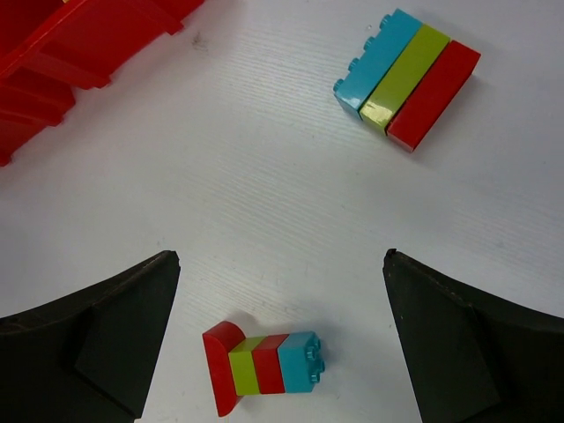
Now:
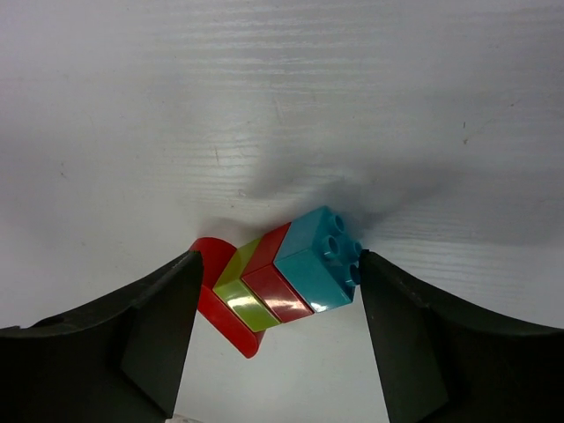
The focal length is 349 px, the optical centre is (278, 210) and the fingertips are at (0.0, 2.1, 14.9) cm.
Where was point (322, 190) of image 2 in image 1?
[314, 322]
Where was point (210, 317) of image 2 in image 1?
[212, 373]
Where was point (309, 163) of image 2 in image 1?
[312, 304]
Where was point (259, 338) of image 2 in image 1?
[236, 402]
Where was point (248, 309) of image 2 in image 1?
[241, 376]
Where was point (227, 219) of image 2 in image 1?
[249, 316]
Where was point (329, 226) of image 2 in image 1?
[313, 342]
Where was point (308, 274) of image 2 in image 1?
[292, 363]
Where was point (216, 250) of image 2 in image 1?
[234, 332]
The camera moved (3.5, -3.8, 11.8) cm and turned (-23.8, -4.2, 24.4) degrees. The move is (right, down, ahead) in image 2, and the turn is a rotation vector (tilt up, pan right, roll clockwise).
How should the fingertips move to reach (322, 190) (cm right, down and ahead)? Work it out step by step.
Match in image 1: (314, 322)
Lens distortion: small
Corrected for the turn = (314, 322) rotated by (23.8, 4.2, -24.4) degrees = (350, 148)
Shift in y = 148 - 190 = -42 px
Pixels from centre = 148 - 210 = -62 px
Depth = (focal length · move down - pixels from centre · move ahead) / shift = (349 · (-3.8) - (-62) · 11.8) / (-42) = (-1326.2 - (-731.6)) / (-42) = -594.6 / (-42) = 14.2 cm
Right of the camera = (x - centre x) · depth / focal length = (322 - 278) · 14.2 / 349 = 1.8 cm
Down from the camera = (y - centre y) · depth / focal length = (190 - 210) · 14.2 / 349 = -0.8 cm
Offset = (right, down, depth) - fingertips = (1.8, -0.8, 14.2) - (0.0, 2.1, 14.9) = (1.8, -2.9, -0.7) cm
Would closing now pinch that exact spot? no
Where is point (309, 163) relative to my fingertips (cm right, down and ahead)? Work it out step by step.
Match in image 1: (312, 304)
Lens distortion: small
Corrected for the turn = (312, 304) rotated by (23.8, 4.2, -24.4) degrees = (342, 133)
Shift in x = 342 - 309 = 33 px
Pixels from centre = 342 - 278 = 64 px
Depth = (focal length · move right - pixels from centre · move ahead) / shift = (349 · 3.5 - 64 · 11.8) / 33 = (1221.5 - 755.2) / 33 = 466.3 / 33 = 14.1 cm
Right of the camera = (x - centre x) · depth / focal length = (309 - 278) · 14.1 / 349 = 1.3 cm
Down from the camera = (y - centre y) · depth / focal length = (163 - 210) · 14.1 / 349 = -1.9 cm
Offset = (right, down, depth) - fingertips = (1.3, -1.9, 14.1) - (0.0, 2.1, 14.9) = (1.3, -4.0, -0.8) cm
Would closing now pinch that exact spot? no
